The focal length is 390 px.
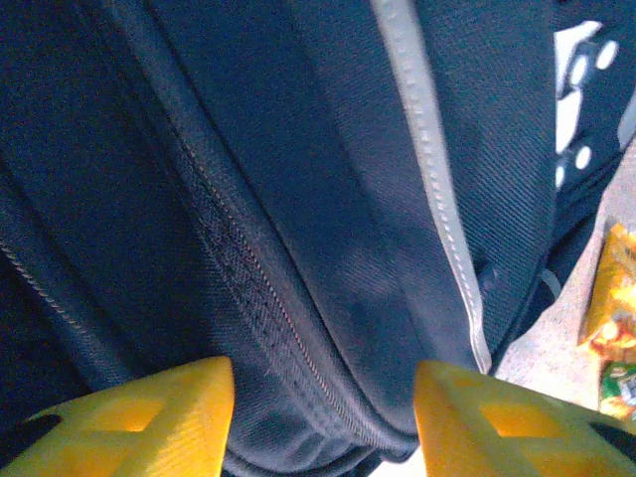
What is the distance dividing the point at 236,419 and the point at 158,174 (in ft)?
0.213

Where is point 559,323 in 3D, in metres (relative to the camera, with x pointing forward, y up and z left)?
(0.395, -0.088, -0.249)

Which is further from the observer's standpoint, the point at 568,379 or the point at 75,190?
the point at 568,379

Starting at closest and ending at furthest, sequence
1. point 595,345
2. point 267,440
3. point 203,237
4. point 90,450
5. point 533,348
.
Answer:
point 90,450 → point 203,237 → point 267,440 → point 533,348 → point 595,345

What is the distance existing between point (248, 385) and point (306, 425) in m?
0.025

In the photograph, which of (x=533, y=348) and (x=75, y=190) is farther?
(x=533, y=348)

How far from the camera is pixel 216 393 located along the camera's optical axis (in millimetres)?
81

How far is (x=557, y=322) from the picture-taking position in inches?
15.43

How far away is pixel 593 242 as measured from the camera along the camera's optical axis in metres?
0.429

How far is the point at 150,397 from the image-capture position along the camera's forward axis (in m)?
0.072

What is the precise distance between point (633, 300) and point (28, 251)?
549 millimetres

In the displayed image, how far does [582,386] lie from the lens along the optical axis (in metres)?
0.432

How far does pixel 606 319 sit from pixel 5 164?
51.6 cm

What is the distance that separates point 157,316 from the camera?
0.088 m

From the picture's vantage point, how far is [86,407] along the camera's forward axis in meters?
0.067

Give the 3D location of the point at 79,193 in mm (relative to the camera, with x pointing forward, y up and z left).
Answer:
(76, 9, 47)

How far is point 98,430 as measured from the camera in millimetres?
60
